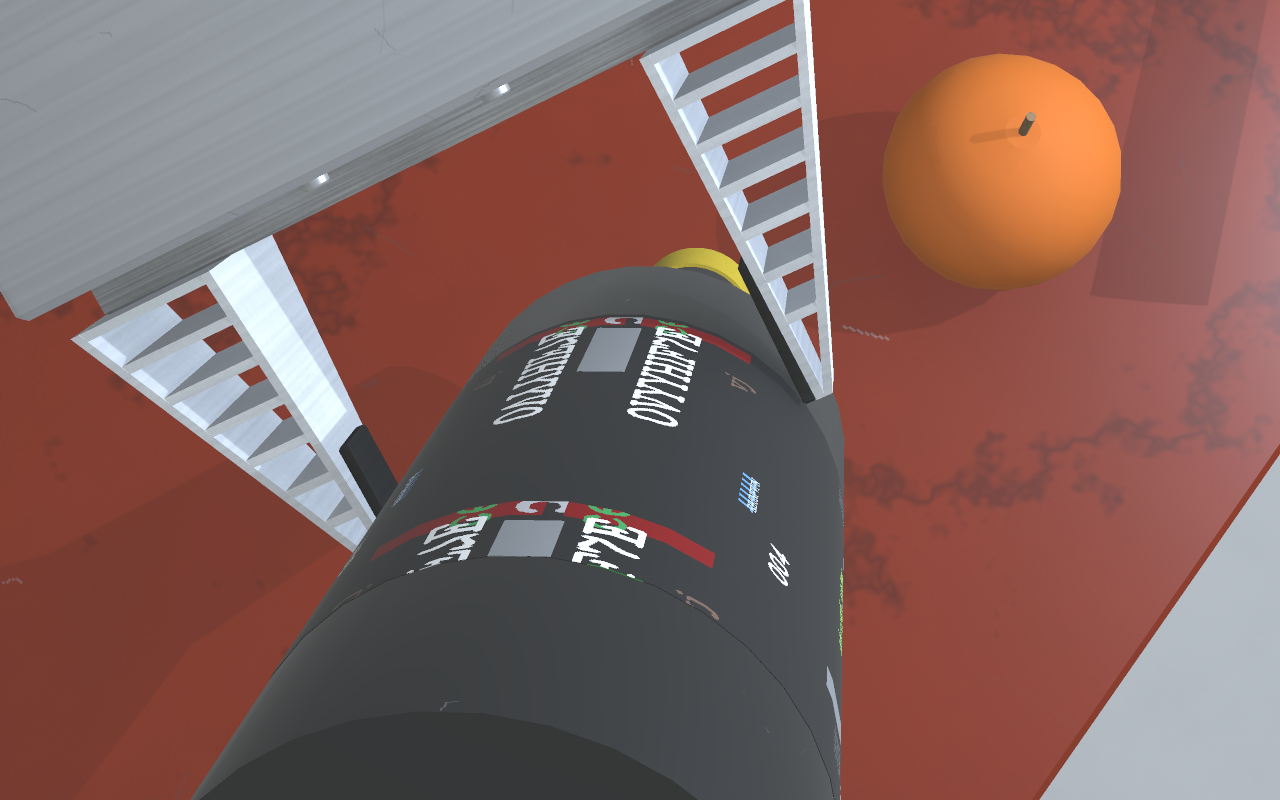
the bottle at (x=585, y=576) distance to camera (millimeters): 219
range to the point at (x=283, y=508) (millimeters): 529
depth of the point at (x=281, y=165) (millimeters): 304
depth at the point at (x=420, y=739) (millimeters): 186
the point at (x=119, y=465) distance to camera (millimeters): 531
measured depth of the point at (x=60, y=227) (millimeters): 311
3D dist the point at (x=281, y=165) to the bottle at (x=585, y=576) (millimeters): 116
